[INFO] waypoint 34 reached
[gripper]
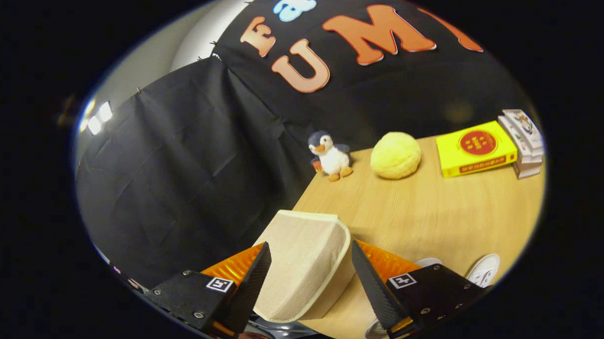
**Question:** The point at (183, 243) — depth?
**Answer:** Around 60.4 cm

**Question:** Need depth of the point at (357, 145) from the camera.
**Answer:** Around 82.6 cm

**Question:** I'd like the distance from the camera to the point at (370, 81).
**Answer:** Around 52.4 cm

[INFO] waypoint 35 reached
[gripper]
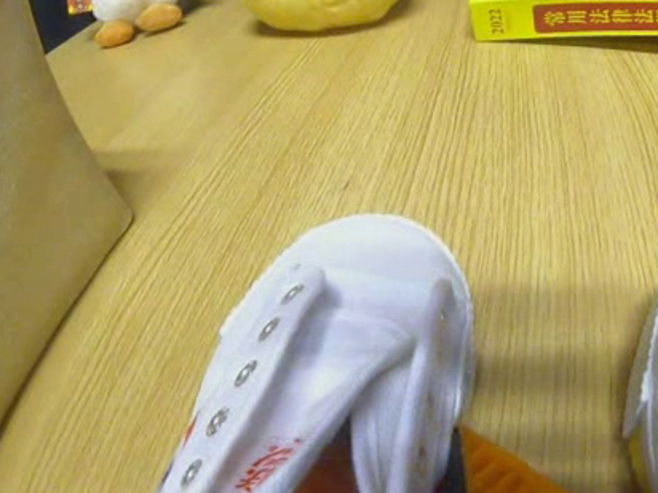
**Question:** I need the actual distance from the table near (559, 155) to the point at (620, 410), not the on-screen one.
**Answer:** Around 16.9 cm

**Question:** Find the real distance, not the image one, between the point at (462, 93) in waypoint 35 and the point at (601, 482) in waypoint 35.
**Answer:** Around 28.3 cm

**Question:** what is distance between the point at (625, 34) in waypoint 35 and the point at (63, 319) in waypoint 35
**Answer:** Around 44.5 cm

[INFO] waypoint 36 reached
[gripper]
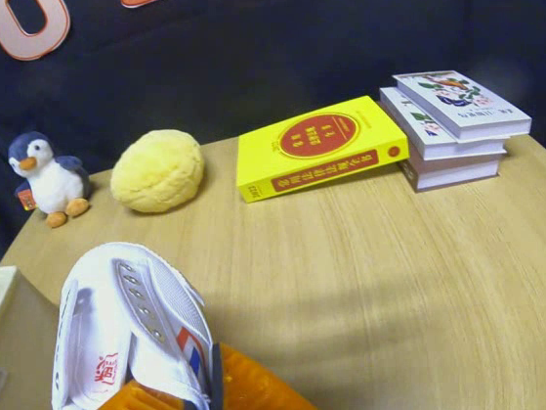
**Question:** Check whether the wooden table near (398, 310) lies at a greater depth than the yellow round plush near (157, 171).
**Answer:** No

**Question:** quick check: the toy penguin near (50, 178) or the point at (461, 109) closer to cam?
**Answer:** The point at (461, 109)

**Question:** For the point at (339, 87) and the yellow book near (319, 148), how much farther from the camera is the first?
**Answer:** Around 17.3 cm

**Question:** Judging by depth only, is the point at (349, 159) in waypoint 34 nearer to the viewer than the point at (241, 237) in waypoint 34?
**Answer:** Yes

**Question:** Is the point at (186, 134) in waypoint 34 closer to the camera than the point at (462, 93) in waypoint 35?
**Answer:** No

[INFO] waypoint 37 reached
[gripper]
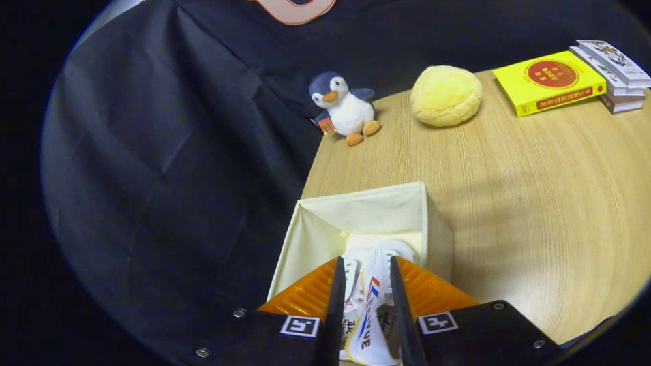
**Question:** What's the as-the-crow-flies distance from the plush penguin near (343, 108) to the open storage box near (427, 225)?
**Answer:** Around 43.6 cm

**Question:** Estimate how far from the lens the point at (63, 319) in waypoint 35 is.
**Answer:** Around 24.5 cm

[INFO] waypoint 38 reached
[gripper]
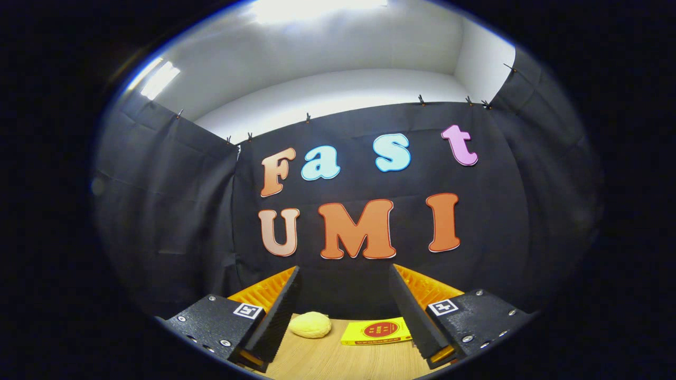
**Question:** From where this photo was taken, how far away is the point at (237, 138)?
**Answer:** Around 144.6 cm

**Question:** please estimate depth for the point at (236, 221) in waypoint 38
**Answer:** Around 101.0 cm

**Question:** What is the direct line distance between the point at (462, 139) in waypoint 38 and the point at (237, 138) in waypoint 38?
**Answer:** Around 191.0 cm

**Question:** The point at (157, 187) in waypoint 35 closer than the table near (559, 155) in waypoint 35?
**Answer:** No

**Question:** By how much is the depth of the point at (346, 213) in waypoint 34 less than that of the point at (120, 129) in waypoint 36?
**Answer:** 25.8 cm

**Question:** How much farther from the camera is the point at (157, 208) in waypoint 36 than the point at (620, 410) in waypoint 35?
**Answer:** 33.2 cm

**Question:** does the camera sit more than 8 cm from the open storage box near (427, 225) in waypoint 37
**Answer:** Yes

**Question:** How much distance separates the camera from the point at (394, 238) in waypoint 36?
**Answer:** Around 37.9 cm

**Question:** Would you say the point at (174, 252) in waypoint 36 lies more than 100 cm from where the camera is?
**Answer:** No

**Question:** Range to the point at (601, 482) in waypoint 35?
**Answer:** Around 14.4 cm

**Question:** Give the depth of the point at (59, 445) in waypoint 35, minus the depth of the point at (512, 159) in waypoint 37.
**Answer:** -9.9 cm

